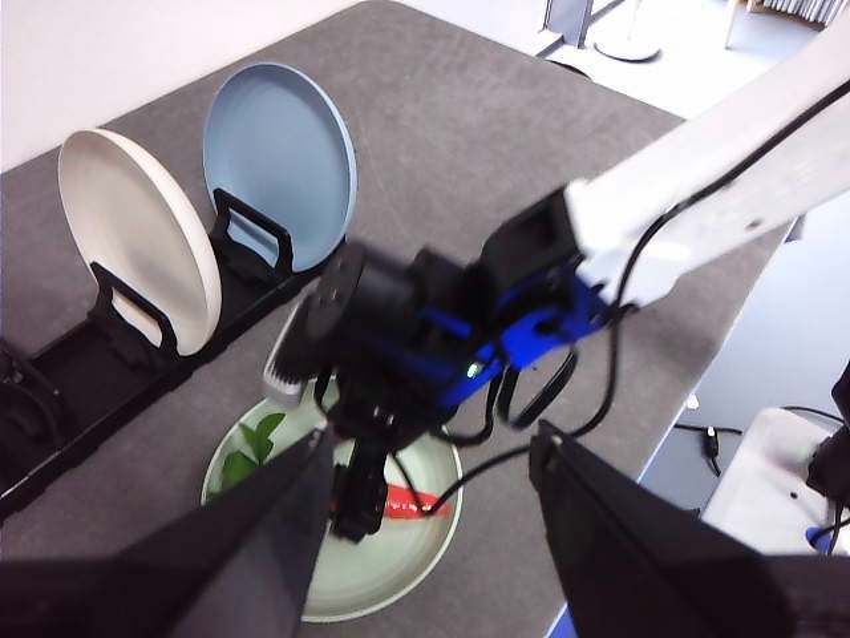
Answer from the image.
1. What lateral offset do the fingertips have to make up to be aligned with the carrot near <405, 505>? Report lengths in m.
About 0.025 m to the left, I think.
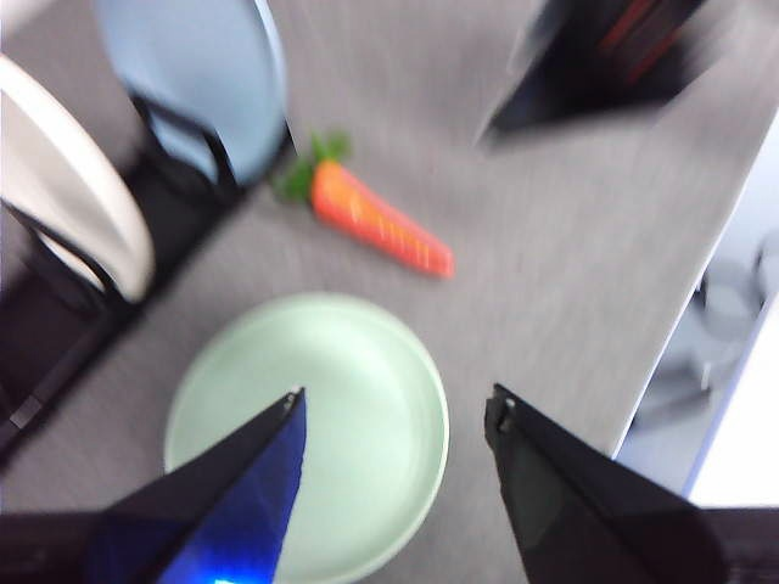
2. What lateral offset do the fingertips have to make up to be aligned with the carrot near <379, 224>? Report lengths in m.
About 0.017 m to the left, I think.
